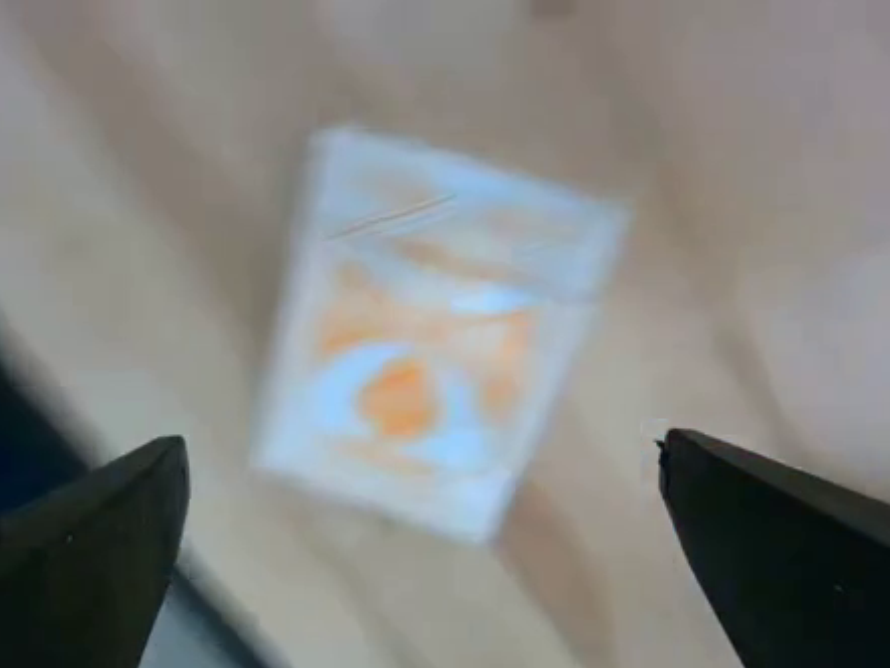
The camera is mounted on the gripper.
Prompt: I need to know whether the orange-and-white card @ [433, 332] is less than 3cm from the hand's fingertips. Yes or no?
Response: no

